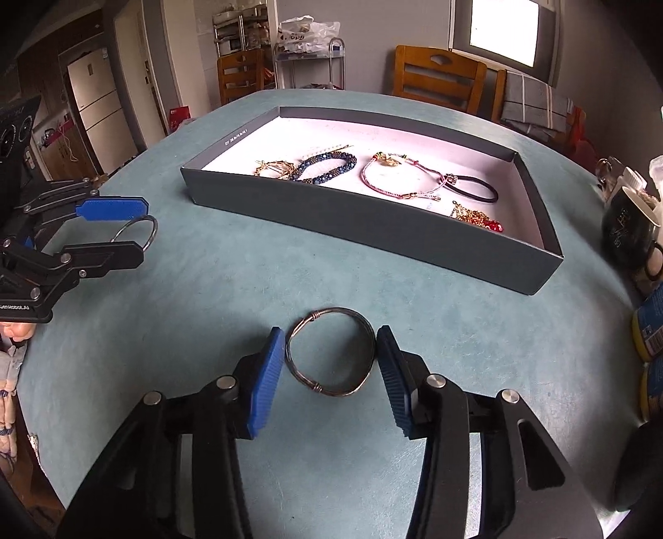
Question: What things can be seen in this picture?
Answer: There is a table, an open box with jewelry in it, bangles, two grippers, wooden chairs, a dark mug, a fridge and a window.

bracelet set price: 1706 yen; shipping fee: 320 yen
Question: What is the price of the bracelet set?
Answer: 1706 yen

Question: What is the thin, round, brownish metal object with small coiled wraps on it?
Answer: It looks like a bangle bracelet.

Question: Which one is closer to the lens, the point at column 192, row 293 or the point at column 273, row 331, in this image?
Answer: The point at column 273, row 331.

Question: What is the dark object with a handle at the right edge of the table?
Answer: It is a dark mug.

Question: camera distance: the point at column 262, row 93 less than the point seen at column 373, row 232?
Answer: No.

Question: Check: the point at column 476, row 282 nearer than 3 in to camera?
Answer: No.

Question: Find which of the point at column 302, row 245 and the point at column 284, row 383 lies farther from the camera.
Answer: The point at column 302, row 245.

